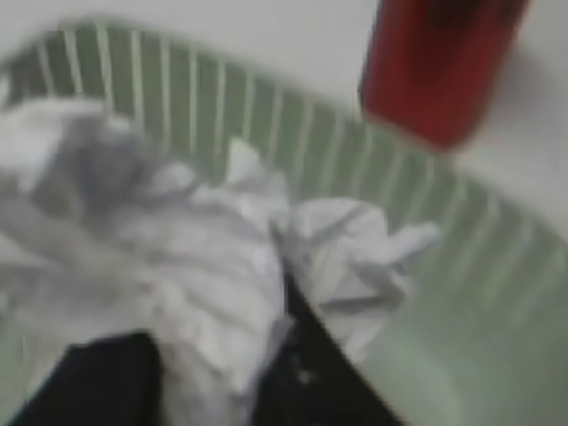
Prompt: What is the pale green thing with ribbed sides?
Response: A basket or bowl-like container

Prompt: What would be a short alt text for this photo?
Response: Gripper holding crumpled white material over a green ribbed container

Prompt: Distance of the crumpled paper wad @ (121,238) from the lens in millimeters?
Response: 102

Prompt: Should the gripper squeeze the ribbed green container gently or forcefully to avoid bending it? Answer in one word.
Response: Gently

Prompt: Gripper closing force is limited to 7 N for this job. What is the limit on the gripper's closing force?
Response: 7 N

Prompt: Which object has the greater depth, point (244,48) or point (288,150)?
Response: point (244,48)

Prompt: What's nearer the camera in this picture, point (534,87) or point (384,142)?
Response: point (384,142)

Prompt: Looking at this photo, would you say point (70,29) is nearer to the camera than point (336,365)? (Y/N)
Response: N

